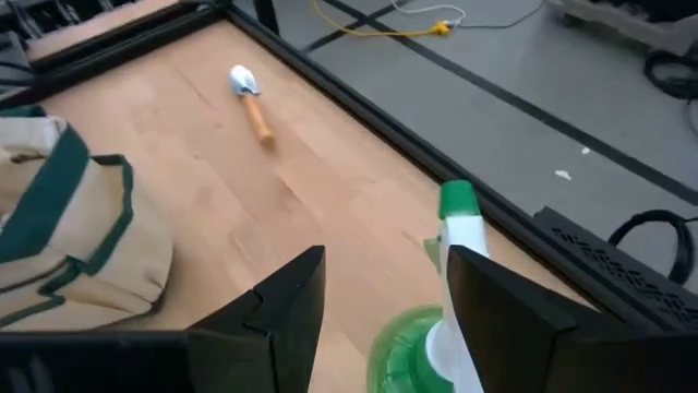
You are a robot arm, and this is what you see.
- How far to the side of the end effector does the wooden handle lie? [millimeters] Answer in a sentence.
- Measured sideways from the fingers, the position of the wooden handle is 104 mm to the left.
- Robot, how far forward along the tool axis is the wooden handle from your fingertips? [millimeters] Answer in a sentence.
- Only counting the approach direction, the wooden handle is forward of the fingertip plane by 283 mm.
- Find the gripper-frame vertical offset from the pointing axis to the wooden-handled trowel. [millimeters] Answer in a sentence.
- In the tool frame, the up-or-down offset from the tool line to the wooden-handled trowel is 28 mm up.
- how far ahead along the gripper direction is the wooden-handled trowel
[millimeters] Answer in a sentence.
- The approach-axis offset between the TCP and the wooden-handled trowel is 372 mm.
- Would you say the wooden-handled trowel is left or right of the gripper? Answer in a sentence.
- To grasp the wooden-handled trowel, the jaws have to slide left.
